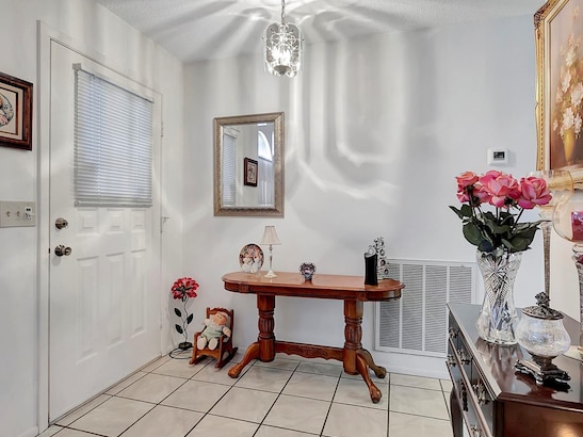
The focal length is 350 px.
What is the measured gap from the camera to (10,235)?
5.76 feet

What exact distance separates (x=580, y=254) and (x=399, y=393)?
1710 millimetres

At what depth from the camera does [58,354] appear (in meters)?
2.02

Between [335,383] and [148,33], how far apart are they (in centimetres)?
292

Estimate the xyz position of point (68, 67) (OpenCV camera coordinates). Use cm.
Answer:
(-131, -89, 207)

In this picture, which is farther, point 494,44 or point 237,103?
point 237,103

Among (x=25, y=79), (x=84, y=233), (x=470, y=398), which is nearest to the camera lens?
(x=470, y=398)

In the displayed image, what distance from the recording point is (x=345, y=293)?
230 cm

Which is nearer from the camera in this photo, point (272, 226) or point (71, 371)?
point (71, 371)

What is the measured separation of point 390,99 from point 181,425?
2.55 m

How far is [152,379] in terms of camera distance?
98.7 inches

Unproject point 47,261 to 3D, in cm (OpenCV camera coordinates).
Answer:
(-135, 24, 194)

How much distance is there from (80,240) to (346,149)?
1948mm

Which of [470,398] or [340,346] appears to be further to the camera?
[340,346]

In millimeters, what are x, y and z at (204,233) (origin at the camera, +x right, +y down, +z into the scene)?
(-773, 137, 3115)

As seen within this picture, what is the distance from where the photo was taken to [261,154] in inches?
115

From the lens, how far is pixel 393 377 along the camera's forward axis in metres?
2.57

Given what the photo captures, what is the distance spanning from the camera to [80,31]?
2.16 meters

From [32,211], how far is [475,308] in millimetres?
2244

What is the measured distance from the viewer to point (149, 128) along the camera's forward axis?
2.78 m

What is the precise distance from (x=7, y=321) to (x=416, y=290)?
8.14 feet

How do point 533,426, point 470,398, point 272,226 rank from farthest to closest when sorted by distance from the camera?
point 272,226 > point 470,398 > point 533,426

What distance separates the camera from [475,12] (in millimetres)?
2392
